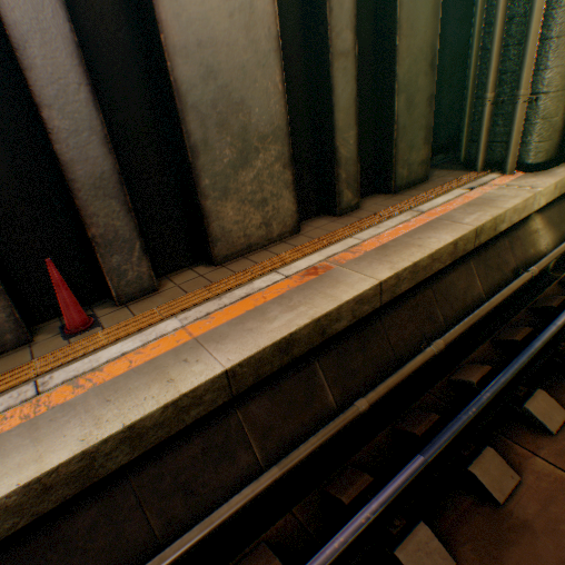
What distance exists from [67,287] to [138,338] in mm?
964

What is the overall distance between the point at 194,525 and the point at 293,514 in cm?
85

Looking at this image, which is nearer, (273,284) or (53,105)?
(53,105)

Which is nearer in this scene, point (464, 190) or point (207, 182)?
point (207, 182)

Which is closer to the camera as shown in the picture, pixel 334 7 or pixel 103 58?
pixel 103 58

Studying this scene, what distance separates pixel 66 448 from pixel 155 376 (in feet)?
2.65

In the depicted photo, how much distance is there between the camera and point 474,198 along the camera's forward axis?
6053 millimetres

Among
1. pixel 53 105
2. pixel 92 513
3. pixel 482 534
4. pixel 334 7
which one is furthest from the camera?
pixel 334 7

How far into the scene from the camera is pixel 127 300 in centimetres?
422

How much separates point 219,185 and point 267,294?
159 cm

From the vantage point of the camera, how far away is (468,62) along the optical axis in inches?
294

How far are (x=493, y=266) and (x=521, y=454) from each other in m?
2.99

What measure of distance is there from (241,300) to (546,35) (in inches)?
264

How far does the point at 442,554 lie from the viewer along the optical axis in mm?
2645

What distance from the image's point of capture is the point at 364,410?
3713 millimetres

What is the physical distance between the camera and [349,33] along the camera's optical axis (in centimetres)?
507

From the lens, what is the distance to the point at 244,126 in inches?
178

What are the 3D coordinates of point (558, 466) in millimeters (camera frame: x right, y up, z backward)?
(2422, -1623, -3207)

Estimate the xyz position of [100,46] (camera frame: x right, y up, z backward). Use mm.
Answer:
(-1883, 2433, -3639)

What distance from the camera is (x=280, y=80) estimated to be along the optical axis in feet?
15.2

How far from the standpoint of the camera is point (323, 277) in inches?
167

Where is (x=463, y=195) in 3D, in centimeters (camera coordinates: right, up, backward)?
(308, 149, -628)

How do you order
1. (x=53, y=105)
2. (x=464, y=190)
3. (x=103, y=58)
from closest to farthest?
1. (x=53, y=105)
2. (x=103, y=58)
3. (x=464, y=190)
